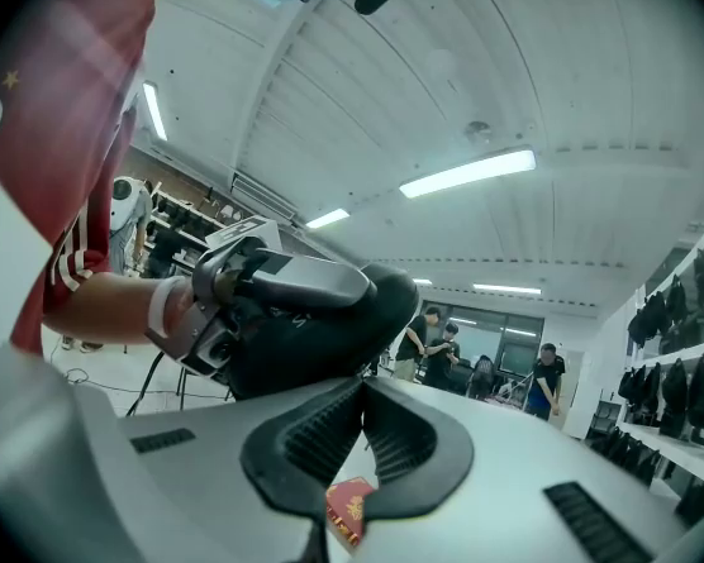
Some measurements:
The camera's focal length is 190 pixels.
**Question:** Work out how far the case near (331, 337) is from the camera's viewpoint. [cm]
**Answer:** 10 cm.

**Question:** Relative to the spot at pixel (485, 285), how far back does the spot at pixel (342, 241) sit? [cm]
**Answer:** 163 cm.

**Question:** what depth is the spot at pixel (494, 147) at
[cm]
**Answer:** 117 cm.

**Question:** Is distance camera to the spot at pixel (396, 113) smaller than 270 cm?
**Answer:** Yes.

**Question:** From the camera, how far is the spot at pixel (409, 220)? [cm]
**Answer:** 277 cm.

